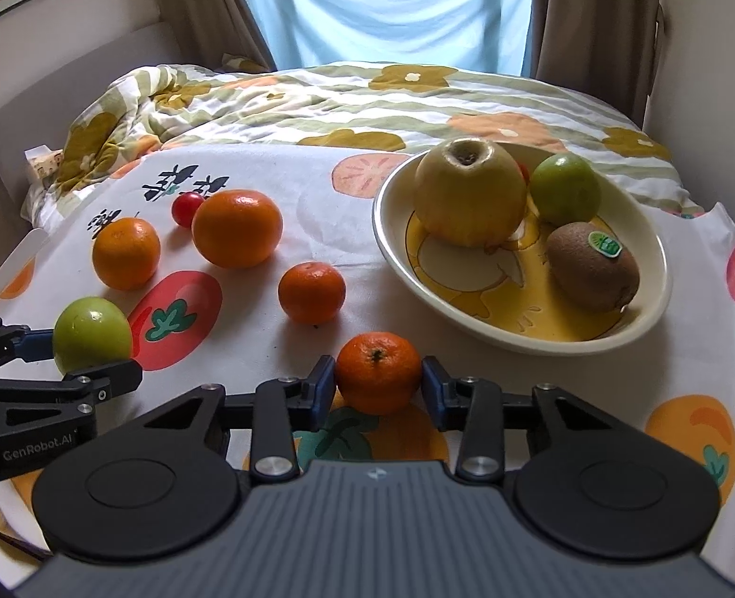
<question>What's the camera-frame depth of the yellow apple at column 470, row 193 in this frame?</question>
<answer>7.1 in</answer>
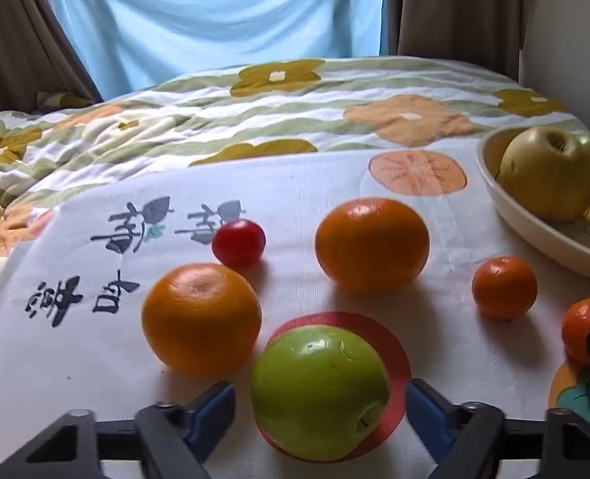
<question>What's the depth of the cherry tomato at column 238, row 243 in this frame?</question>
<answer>9.3 in</answer>
